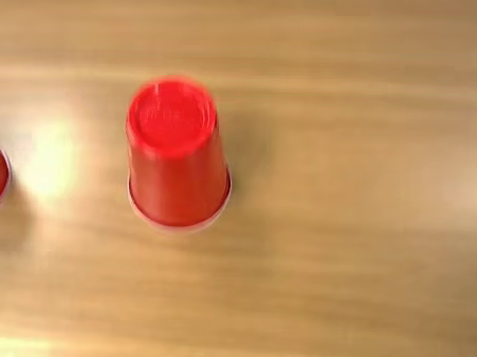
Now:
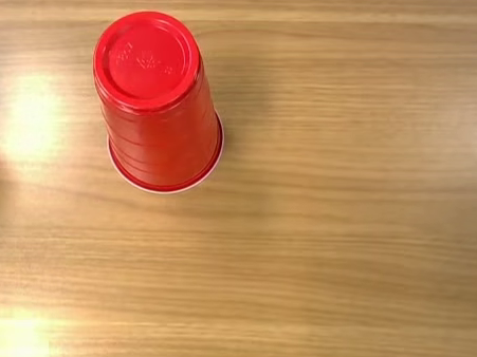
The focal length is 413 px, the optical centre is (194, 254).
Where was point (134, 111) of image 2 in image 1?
[157, 158]
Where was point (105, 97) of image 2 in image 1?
[133, 145]
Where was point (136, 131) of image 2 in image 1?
[157, 175]
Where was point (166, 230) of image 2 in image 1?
[177, 264]
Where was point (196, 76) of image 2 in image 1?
[212, 130]
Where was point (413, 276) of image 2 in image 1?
[400, 313]
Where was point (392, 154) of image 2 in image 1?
[380, 204]
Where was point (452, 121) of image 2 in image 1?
[432, 177]
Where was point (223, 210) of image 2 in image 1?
[229, 248]
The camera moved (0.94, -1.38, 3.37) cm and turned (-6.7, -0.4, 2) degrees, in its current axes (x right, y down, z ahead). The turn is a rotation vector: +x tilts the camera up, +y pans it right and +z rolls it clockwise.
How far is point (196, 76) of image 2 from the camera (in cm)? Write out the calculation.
Match in image 1: (212, 130)
Lens distortion: small
With the camera's turn undone = (212, 130) rotated by (6.7, 0.4, -2) degrees = (210, 74)
Shift in x = 210 - 196 = 14 px
Pixels from centre = 210 - 194 = 16 px
Depth = (focal length · move right - pixels from centre · move ahead) / shift = (413 · 0.94 - 16 · 3.37) / 14 = (388.22 - 53.92) / 14 = 334.3 / 14 = 23.9 cm
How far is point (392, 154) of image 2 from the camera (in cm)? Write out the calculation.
Match in image 1: (380, 204)
Lens distortion: small
With the camera's turn undone = (380, 204) rotated by (6.7, 0.4, -2) degrees = (385, 147)
Shift in x = 385 - 392 = -7 px, too small to triangulate
Depth by eye ≈ 33.9 cm
